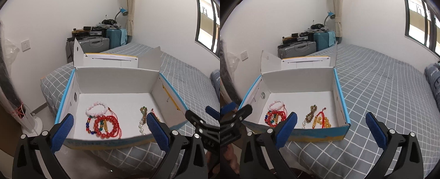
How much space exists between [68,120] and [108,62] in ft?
1.552

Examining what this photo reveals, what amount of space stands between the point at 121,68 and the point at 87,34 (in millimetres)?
796

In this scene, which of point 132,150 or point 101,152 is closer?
point 132,150

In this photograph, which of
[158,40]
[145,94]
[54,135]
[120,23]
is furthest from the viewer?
[120,23]

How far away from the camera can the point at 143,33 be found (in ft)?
3.680

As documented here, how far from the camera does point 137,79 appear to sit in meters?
0.348

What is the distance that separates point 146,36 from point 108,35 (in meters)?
0.595

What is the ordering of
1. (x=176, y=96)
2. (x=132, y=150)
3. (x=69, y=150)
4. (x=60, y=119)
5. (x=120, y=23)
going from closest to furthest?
(x=60, y=119), (x=132, y=150), (x=176, y=96), (x=69, y=150), (x=120, y=23)

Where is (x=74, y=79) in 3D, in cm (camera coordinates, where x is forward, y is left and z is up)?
(28.0, 11.6, 3.1)

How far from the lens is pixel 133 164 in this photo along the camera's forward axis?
7.63 inches

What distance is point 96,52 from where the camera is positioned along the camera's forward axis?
88.1 centimetres

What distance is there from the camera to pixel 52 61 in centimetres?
77.0

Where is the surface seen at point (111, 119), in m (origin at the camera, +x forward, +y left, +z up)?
(0.275, -0.004, -0.096)

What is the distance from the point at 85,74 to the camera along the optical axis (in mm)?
307

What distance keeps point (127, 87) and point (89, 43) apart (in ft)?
2.093

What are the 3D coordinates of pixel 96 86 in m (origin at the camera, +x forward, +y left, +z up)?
(0.349, 0.052, 0.011)

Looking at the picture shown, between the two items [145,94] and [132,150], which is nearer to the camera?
[132,150]

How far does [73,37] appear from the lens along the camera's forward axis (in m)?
0.760

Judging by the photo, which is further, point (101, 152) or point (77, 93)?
point (77, 93)

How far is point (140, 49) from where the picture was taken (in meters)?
1.045

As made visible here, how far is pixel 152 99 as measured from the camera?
14.73 inches

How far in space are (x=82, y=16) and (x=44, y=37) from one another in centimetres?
49.8

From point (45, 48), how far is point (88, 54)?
54.3 cm
